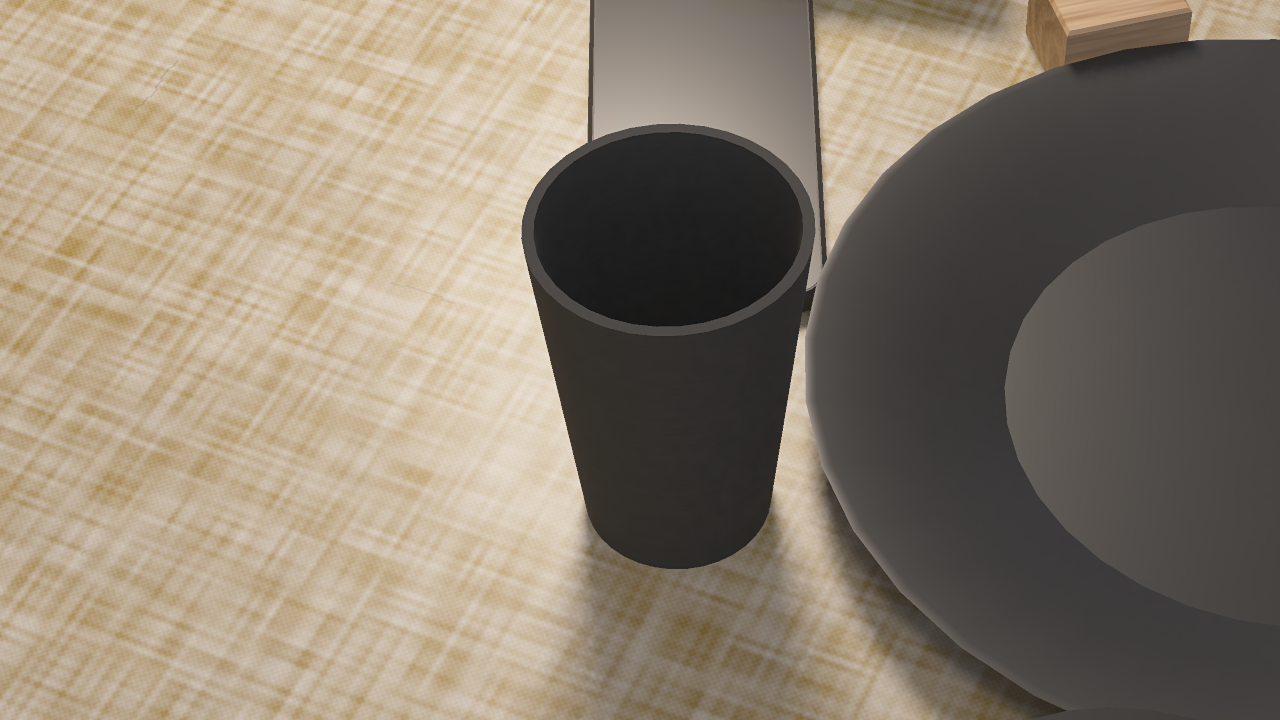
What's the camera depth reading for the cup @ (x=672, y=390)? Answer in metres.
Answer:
0.723 meters
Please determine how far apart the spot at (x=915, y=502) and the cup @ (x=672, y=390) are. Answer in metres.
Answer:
0.094 meters
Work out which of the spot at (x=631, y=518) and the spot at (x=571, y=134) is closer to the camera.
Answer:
The spot at (x=631, y=518)
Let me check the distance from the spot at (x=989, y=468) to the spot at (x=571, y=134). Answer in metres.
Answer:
0.181 meters
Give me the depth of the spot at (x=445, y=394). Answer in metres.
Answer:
0.834 meters
